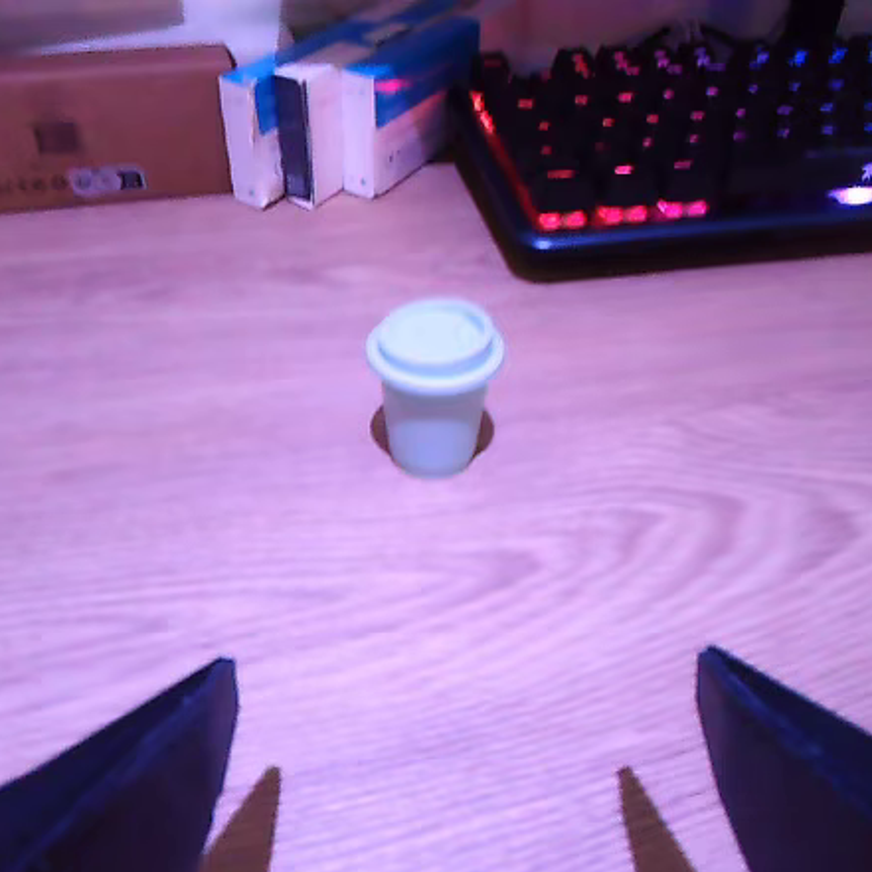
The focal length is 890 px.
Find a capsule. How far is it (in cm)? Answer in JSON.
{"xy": [432, 386], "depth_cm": 22.5}
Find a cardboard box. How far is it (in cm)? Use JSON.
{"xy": [34, 129], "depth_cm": 35.1}
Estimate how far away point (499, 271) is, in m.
0.346
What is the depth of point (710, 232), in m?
0.331
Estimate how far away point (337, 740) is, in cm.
19.1
